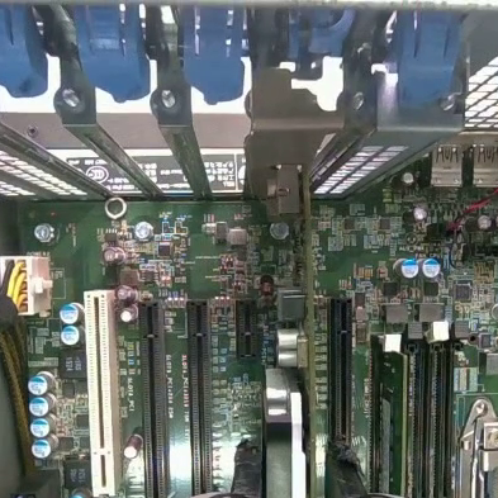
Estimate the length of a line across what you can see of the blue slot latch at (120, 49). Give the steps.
Actual span ≈ 1.2 cm
Opposite edges: (81, 57), (143, 45)
Span in the image = √((143 − 81)² + (57 − 45)²) = 63 px
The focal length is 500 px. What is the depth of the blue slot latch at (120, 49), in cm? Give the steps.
Distance = focal length × actual span / span in the image = 500 × 1.2 / 63 = 9.5 cm
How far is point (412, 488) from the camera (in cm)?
22.7
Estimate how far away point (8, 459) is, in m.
0.21
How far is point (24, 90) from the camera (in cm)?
10.0
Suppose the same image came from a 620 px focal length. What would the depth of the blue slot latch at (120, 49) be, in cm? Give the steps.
Distance = focal length × actual span / span in the image = 620 × 1.2 / 63 = 11.8 cm
